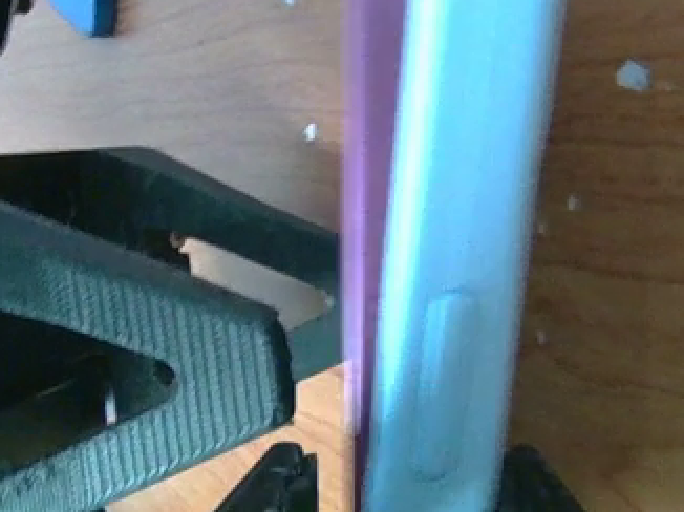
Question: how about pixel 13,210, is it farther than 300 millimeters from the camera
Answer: no

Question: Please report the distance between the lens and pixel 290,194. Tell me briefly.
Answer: Estimated at 189 millimeters.

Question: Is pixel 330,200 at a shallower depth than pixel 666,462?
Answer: no

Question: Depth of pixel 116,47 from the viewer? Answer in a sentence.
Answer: That's 282 millimeters.

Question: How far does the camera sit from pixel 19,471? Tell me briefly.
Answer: Looks like 120 millimeters.

